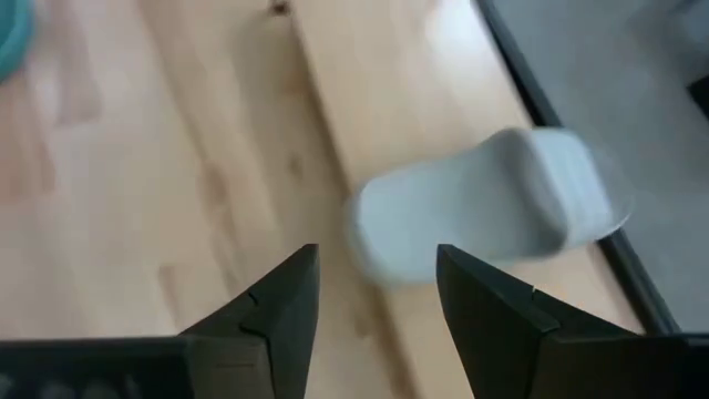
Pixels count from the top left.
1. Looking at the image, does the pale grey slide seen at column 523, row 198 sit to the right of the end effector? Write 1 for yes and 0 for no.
1
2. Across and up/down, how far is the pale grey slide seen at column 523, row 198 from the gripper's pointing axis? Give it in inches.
right by 4.7 inches, then down by 1.7 inches
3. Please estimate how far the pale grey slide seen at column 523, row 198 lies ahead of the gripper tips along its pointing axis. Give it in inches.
6.5 inches
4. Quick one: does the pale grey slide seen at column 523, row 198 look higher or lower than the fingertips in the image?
higher
